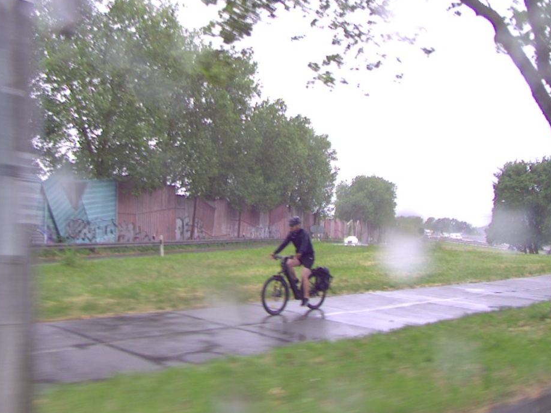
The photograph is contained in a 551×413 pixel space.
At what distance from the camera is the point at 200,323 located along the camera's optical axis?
9.46 meters

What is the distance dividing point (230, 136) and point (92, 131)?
40.7ft

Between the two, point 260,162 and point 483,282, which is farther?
point 260,162

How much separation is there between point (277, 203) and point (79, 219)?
39.4 metres

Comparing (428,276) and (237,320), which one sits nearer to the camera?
(237,320)

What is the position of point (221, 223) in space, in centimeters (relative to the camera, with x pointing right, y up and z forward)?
(-542, -157, 5838)

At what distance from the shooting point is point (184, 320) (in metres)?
9.68

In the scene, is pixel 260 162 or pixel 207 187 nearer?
pixel 207 187

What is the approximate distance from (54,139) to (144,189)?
1044 cm

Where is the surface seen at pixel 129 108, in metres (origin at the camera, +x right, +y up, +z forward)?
(-9.11, 5.86, 36.70)

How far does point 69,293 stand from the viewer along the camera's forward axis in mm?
12911

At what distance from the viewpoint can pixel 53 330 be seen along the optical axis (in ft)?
27.7

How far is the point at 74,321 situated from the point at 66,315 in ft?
2.28

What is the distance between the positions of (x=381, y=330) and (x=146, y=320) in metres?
3.69

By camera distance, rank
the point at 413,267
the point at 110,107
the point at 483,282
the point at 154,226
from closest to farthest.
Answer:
the point at 483,282 < the point at 413,267 < the point at 110,107 < the point at 154,226

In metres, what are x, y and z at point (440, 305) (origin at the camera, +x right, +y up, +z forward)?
(3.52, -2.06, 13.22)

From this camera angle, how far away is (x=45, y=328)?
27.9ft

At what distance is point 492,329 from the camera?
9.36 meters

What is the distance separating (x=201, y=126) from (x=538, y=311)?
130 ft

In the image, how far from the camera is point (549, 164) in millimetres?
77431

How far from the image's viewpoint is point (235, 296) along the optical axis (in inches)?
512

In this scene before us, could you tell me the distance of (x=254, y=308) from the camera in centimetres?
1168

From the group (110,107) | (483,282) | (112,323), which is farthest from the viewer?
(110,107)
